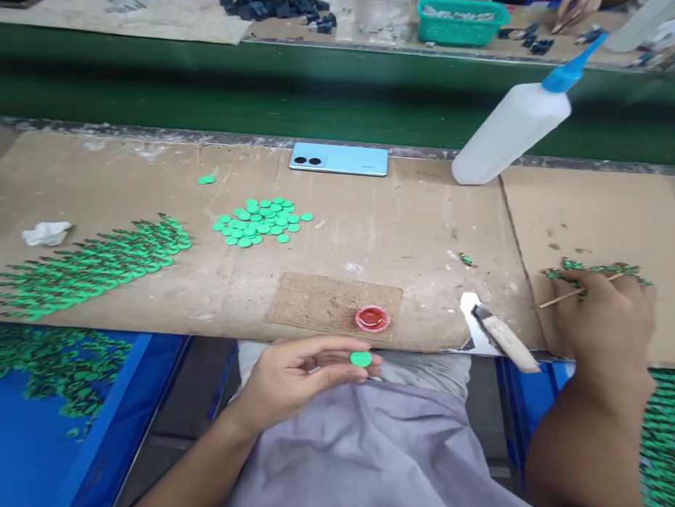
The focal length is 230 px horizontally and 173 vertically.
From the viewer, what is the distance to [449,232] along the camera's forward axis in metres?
0.35

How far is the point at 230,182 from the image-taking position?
0.37m

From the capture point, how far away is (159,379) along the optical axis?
42.8 centimetres

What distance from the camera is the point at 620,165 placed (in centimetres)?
42.5

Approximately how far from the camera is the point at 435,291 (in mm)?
313

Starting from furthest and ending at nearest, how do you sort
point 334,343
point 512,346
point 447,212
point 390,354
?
point 390,354
point 447,212
point 512,346
point 334,343

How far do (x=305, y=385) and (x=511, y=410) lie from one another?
526 millimetres

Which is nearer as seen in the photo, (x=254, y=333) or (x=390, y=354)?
(x=254, y=333)

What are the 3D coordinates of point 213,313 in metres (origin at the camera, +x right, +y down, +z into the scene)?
(-0.159, 0.102, 0.294)

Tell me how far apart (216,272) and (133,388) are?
30.4 centimetres

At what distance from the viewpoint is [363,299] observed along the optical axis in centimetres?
30.2

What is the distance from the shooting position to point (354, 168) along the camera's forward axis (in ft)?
1.24

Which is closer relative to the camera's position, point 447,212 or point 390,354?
point 447,212

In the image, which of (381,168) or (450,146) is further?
(450,146)

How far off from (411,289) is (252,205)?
28.3 centimetres

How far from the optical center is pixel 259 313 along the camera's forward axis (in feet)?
0.96

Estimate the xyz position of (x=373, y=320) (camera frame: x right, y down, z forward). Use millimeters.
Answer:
(45, 110, 289)

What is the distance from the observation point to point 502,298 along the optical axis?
31.3cm

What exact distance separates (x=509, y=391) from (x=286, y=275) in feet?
1.82

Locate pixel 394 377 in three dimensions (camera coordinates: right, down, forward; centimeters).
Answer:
(9.4, 27.2, 38.2)

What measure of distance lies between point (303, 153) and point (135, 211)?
288 millimetres

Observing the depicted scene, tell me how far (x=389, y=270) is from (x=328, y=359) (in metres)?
0.17

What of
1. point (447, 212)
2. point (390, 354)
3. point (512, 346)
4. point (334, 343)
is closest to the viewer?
point (334, 343)
